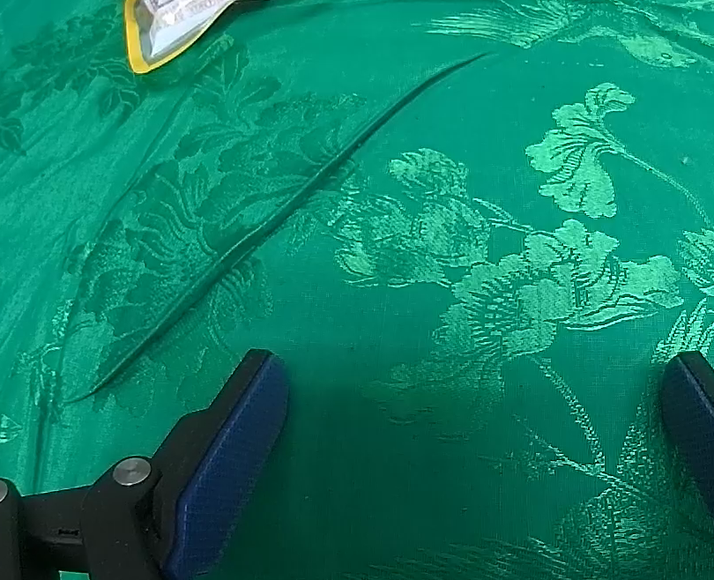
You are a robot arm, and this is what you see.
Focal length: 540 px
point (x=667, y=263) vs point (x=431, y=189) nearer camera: point (x=667, y=263)
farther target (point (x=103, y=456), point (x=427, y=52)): point (x=427, y=52)
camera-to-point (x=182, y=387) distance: 132mm
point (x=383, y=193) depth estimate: 151mm
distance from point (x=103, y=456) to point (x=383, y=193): 106mm
